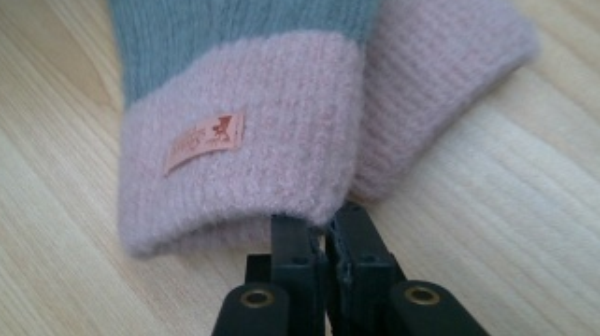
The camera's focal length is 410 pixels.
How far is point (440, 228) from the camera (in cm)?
13.4
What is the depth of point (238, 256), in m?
0.14
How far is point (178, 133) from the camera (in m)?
0.12
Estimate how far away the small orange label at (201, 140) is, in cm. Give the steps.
Physical size ≈ 2.2 cm
Opposite edges: (169, 153), (242, 125)
Apparent size = √((242 - 169)² + (153 - 125)²) = 78 px
Distance = focal length × physical size / apparent size = 410 × 2.2 / 78 = 11.6 cm
